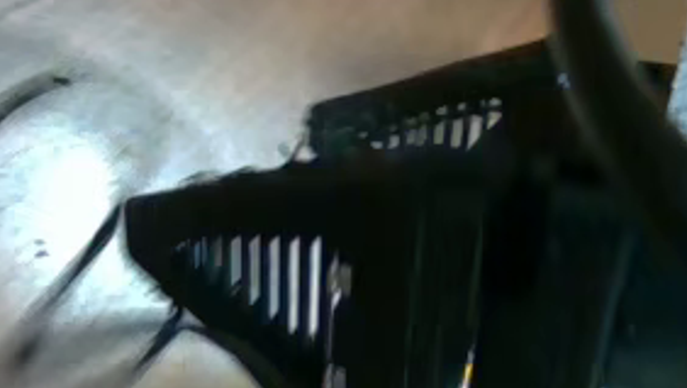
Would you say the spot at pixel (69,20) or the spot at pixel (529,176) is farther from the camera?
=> the spot at pixel (69,20)
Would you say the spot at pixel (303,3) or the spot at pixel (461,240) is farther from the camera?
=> the spot at pixel (303,3)
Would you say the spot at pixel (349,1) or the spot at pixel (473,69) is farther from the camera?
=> the spot at pixel (349,1)
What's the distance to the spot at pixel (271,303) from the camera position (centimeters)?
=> ~14.6 cm
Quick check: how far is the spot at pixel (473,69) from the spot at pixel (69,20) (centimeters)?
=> ~15.9 cm
